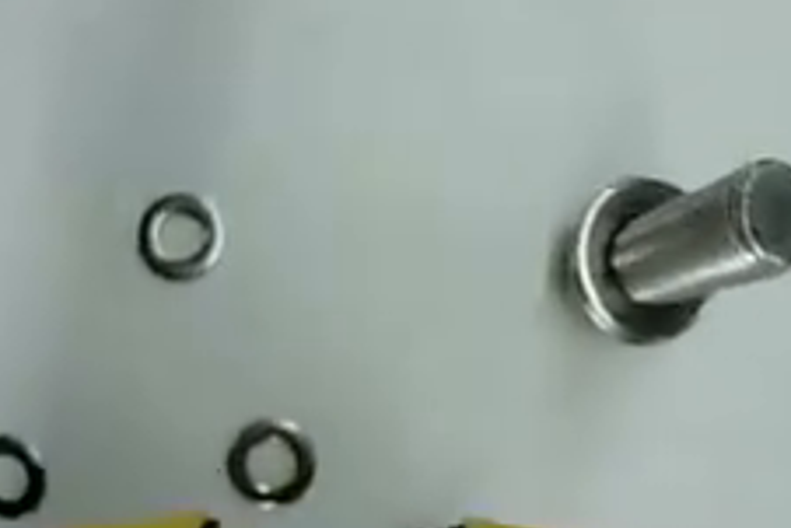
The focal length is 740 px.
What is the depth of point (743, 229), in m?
0.10
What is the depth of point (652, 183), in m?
0.15
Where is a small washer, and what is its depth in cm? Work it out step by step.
Pixel: (288, 487)
Edge pixels: (225, 463), (313, 463)
Size in the image = 313 - 225 = 88 px
Real size ≈ 1.9 cm
Depth = focal length · real size / size in the image = 740 · 1.9 / 88 = 16.0 cm
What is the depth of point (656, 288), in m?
0.14
